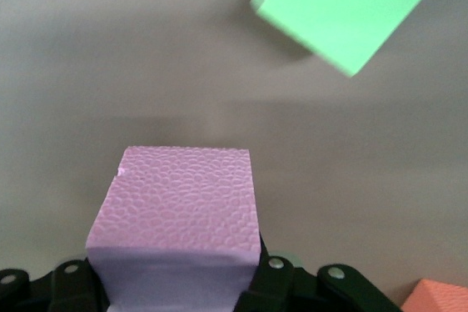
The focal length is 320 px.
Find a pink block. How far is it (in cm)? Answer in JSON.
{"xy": [173, 244], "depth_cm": 10.9}
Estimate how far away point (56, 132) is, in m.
0.262
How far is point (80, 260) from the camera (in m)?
0.117
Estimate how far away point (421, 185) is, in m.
0.258
